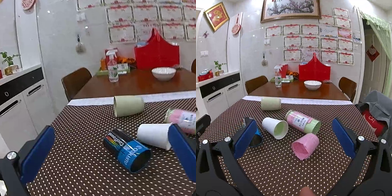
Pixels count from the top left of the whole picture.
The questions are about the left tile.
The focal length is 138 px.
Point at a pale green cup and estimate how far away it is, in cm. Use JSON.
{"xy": [129, 105], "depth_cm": 49.0}
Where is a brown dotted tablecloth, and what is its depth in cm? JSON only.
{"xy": [87, 183], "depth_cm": 25.1}
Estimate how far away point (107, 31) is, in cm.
133.5
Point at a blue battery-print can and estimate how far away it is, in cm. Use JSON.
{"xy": [127, 150], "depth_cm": 27.0}
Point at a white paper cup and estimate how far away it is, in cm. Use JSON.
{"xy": [153, 135], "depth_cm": 31.8}
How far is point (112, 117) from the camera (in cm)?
52.0
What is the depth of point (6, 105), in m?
0.912
